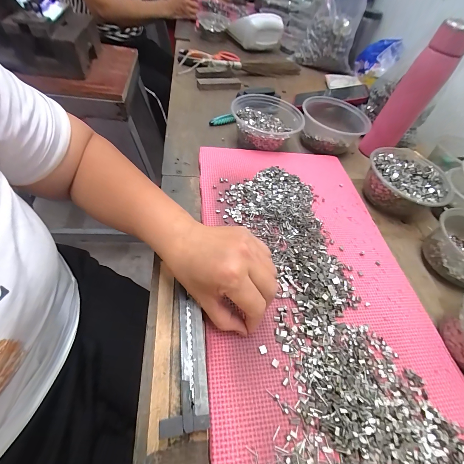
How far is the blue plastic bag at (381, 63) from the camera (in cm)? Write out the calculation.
Opposite edges: (359, 79), (401, 39)
Physical span ≈ 16.6 cm
Apparent span = √((401 - 359)² + (79 - 39)²) = 58 px
Focal length ≈ 240 px
Distance from the camera = focal length · physical span / apparent span = 240 · 16.6 / 58 = 68.7 cm
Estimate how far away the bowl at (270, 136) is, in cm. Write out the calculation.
Opposite edges: (235, 121), (304, 121)
Physical span ≈ 13.3 cm
Apparent span = 304 - 235 = 69 px
Distance from the camera = focal length · physical span / apparent span = 240 · 13.3 / 69 = 46.3 cm
